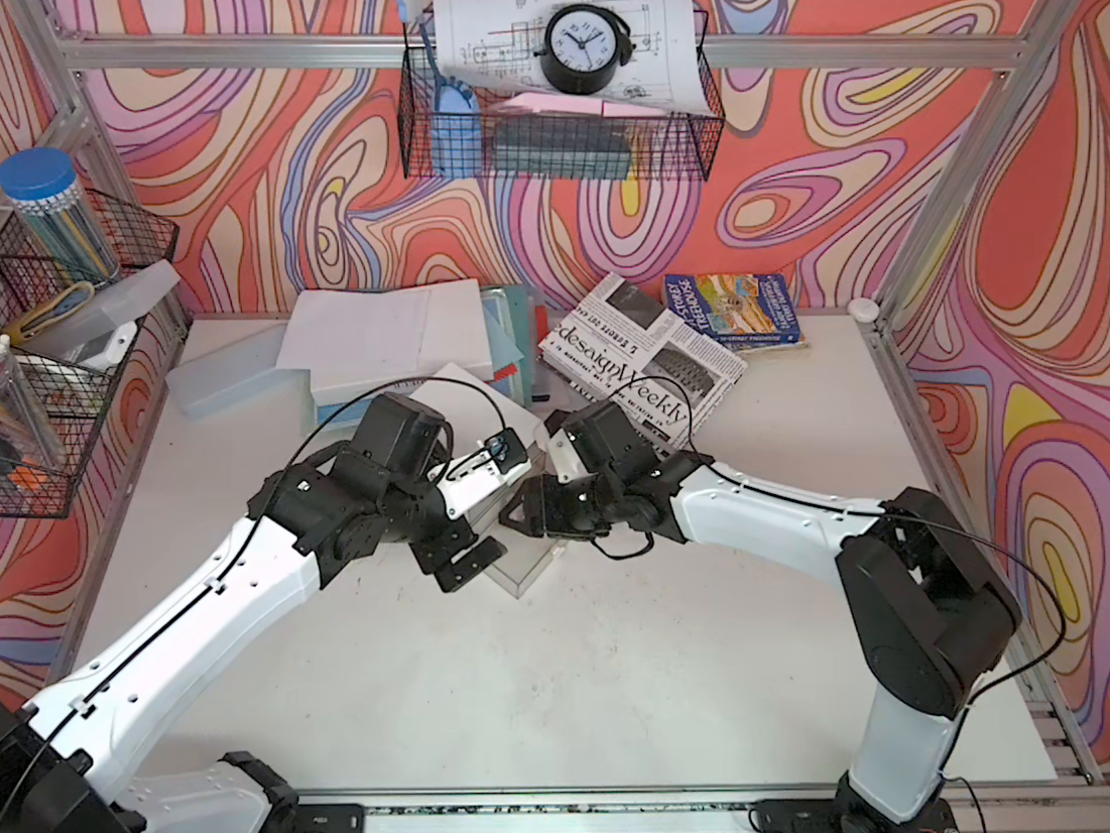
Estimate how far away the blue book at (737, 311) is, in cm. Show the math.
Edges: (679, 313), (795, 309)
True size ≈ 18.2 cm
Apparent size = √((795 - 679)² + (313 - 309)²) = 116 px
Focal length ≈ 740 px
Distance = focal length · true size / apparent size = 740 · 18.2 / 116 = 116.1 cm
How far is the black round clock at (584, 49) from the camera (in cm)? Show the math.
Edges: (562, 91), (605, 7)
True size ≈ 10.8 cm
Apparent size = √((605 - 562)² + (91 - 7)²) = 94 px
Distance = focal length · true size / apparent size = 740 · 10.8 / 94 = 85.0 cm
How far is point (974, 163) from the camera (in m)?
1.029
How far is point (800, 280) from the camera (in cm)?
123.0
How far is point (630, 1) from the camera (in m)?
0.851
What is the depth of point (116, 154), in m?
1.022
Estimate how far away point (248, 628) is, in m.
0.486
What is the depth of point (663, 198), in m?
1.114
